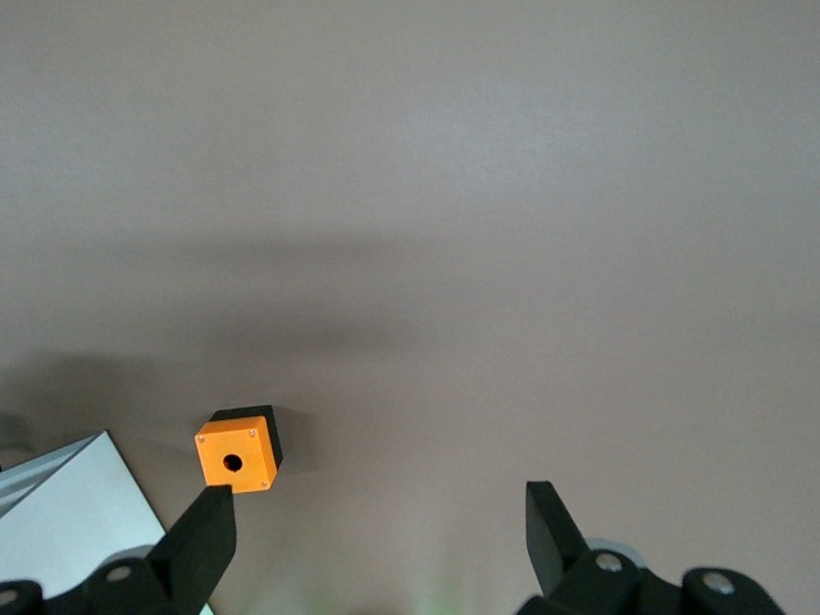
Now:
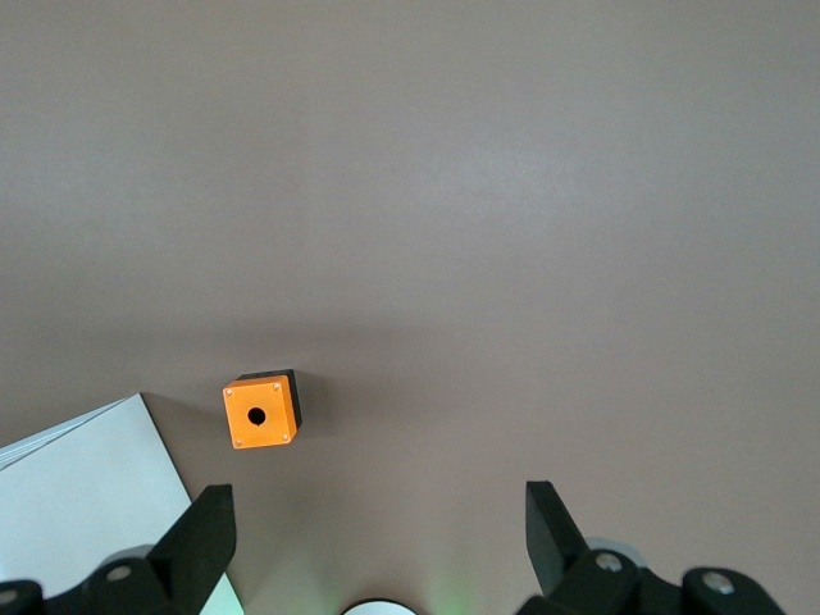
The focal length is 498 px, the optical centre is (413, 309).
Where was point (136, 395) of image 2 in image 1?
[103, 433]
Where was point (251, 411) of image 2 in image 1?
[227, 458]
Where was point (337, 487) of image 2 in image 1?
[322, 521]
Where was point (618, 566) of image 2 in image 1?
on the gripper
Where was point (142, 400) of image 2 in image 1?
[110, 438]
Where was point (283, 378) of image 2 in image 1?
[260, 420]
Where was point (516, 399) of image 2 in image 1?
[509, 432]
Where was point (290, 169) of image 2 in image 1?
[259, 191]
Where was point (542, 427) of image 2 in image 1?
[536, 460]
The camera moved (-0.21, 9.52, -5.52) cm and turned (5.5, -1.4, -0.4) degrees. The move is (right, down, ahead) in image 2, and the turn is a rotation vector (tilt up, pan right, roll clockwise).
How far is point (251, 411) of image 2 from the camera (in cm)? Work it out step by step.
In image 1: (227, 458)
Lens distortion: small
Without the rotation = (227, 458) rotated by (-5.5, 1.4, 0.4) degrees = (233, 509)
Disparity in y = 509 - 411 = 98 px
Pixels from centre = 509 - 309 = 200 px
Depth = (focal length × move down - pixels from centre × move ahead) / disparity = (498 × 9.52 - 200 × (-5.52)) / 98 = (4740.96 - (-1104)) / 98 = 5844.96 / 98 = 59.6 cm
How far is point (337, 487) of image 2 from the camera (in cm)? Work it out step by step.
In image 1: (322, 521)
Lens distortion: small
Without the rotation = (322, 521) rotated by (-5.5, 1.4, 0.4) degrees = (329, 578)
Disparity in y = 578 - 487 = 91 px
Pixels from centre = 578 - 309 = 269 px
Depth = (focal length × move down - pixels from centre × move ahead) / disparity = (498 × 9.52 - 269 × (-5.52)) / 91 = (4740.96 - (-1484.88)) / 91 = 6225.84 / 91 = 68.4 cm
